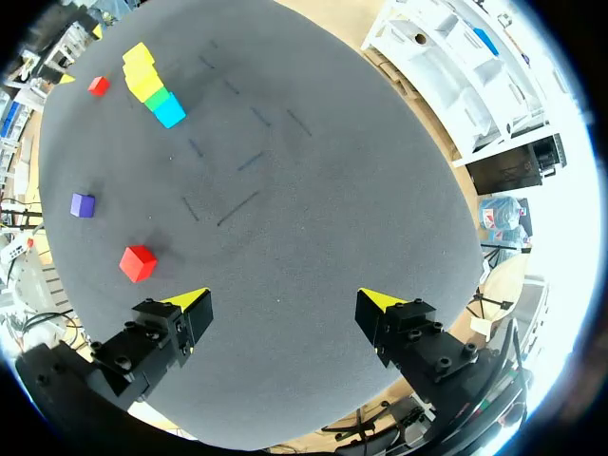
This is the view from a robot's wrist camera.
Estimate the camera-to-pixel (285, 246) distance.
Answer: About 0.213 m
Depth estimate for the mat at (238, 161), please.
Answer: About 0.210 m
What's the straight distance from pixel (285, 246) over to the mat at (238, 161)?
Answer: About 0.106 m
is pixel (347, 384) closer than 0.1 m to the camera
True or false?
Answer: False
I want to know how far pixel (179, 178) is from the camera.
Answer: About 0.202 m
